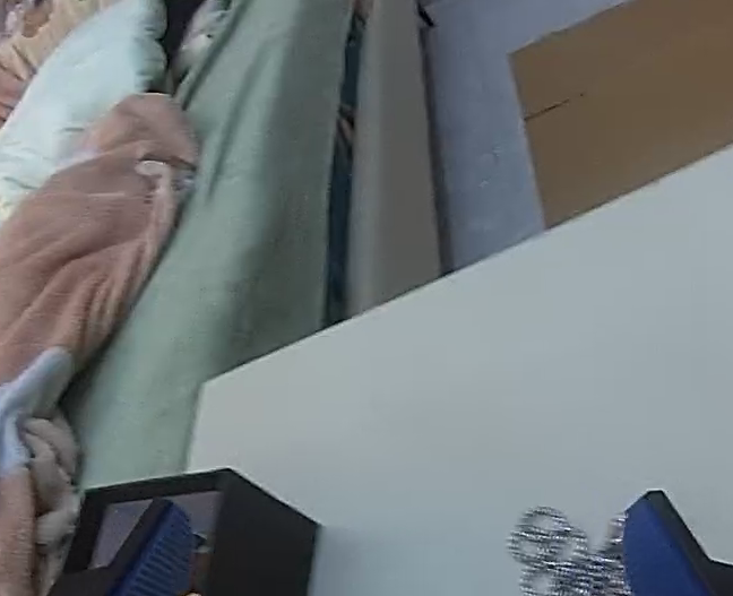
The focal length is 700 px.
Prompt: What's the depth of the spot at column 193, row 411 in this frame in centimetres? Answer in a sentence.
Response: The camera is 42.3 cm from the spot at column 193, row 411.

Prompt: The spot at column 484, row 461 — depth in centimetres? Tell me briefly.
Response: Roughly 26.6 cm from the viewpoint.

Prompt: From where this photo was taken, how far away is the spot at column 54, row 222 in centimetres? Tell me briefly.
Response: Approximately 60.3 cm.

Prompt: Given the spot at column 578, row 3 and the spot at column 646, row 454, return the one farther from the camera. Tell me briefly.
Response: Looks like the spot at column 578, row 3.

Prompt: how far away is the spot at column 54, row 222 from the spot at column 484, row 461
Give it in centimetres. Tell me briefly.
Response: Roughly 49.6 cm in a straight line.

Prompt: Let me know whether the spot at column 678, row 253 is farther from the camera than 50 cm. (yes/no)
Response: No

Prompt: How far away does the spot at column 679, row 582 sit from the point where this was shot in centimetres? Answer in a sentence.
Response: Its depth is about 8.7 cm.

